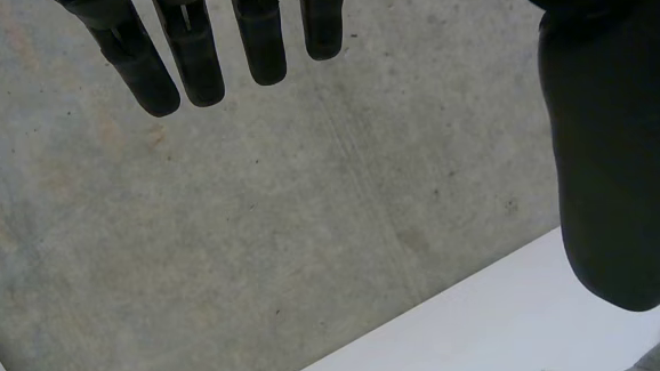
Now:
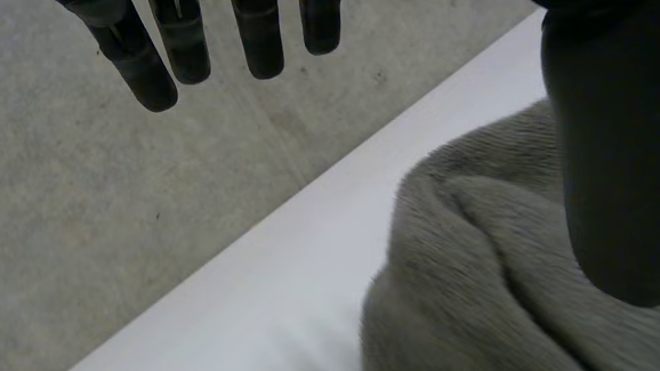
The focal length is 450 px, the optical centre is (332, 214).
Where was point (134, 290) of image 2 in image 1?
out of view
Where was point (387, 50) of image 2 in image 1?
[522, 180]
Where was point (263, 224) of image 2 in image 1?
[373, 336]
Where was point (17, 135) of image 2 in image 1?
[178, 224]
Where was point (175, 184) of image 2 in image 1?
[299, 284]
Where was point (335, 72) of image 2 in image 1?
[466, 197]
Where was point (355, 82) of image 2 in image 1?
[485, 208]
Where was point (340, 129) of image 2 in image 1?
[463, 252]
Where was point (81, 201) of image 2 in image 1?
[216, 288]
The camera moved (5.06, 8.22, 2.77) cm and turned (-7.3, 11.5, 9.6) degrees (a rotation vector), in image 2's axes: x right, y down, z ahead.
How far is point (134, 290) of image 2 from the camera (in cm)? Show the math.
Same point in image 1: out of view, so can't triangulate
Estimated depth ≈ 64.2 cm
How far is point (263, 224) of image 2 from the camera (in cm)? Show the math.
Same point in image 1: (373, 336)
Lens distortion: small
Without the rotation = (373, 336) rotated by (7.3, -11.5, -9.6) degrees = (297, 275)
Parallax in y = 275 - 224 = 51 px
Pixels from centre = 275 - 214 = 61 px
Depth = (focal length * move down - pixels from centre * move ahead) / parallax = (450 * 8.22 - 61 * 2.77) / 51 = (3699 - 168.97) / 51 = 3530.03 / 51 = 69.2 cm
